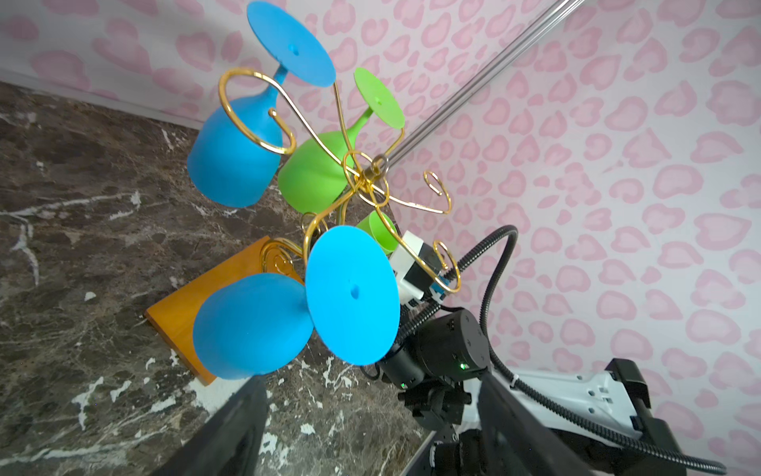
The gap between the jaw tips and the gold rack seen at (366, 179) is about 18.1 cm.
